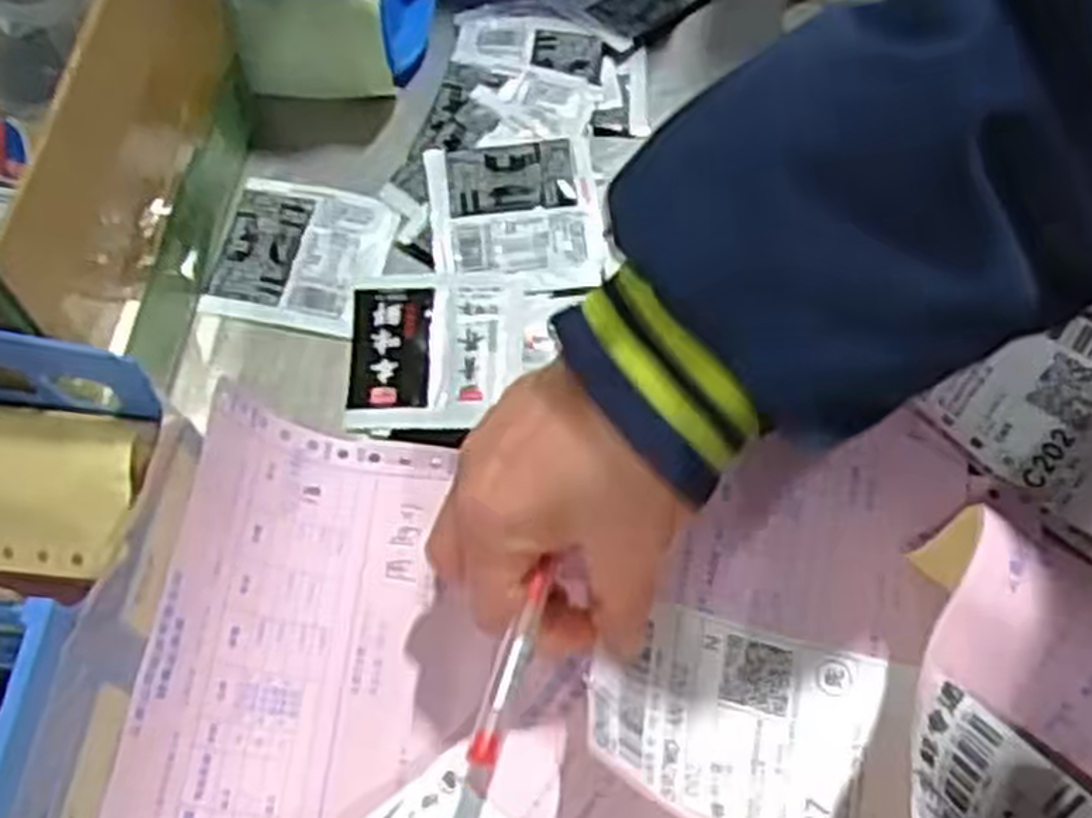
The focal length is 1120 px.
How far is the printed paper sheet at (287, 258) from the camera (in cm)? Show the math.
Opposite edges: (223, 243), (384, 271)
Physical span ≈ 7.3 cm
Span in the image = √((384 − 223)² + (271 − 243)²) = 163 px
Distance = focal length × physical span / span in the image = 1120 × 7.3 / 163 = 50.2 cm
